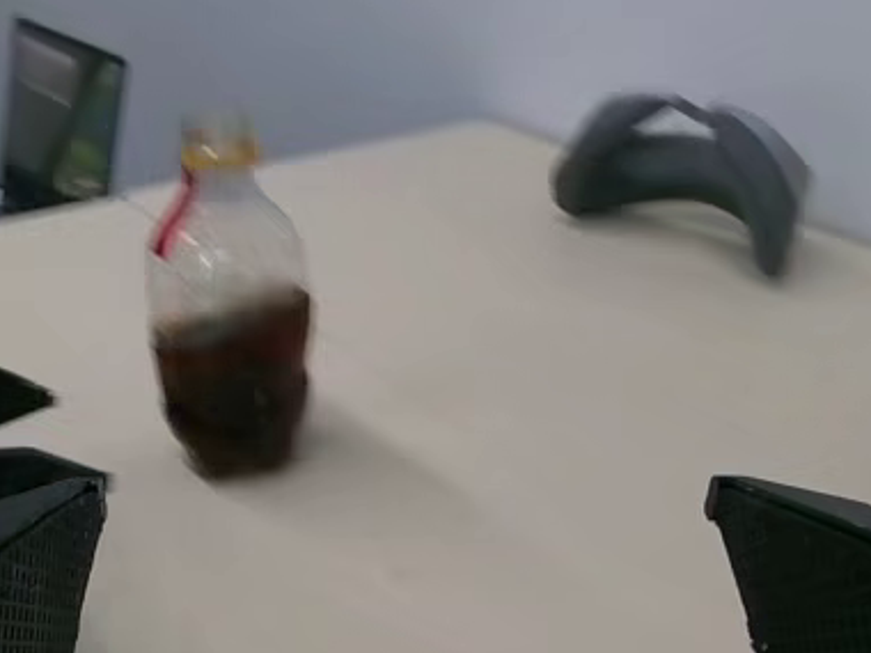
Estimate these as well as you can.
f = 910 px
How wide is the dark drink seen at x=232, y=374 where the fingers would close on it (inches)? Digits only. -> 2.8
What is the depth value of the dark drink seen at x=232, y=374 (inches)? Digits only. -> 15.7
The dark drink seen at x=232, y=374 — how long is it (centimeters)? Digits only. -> 15.9
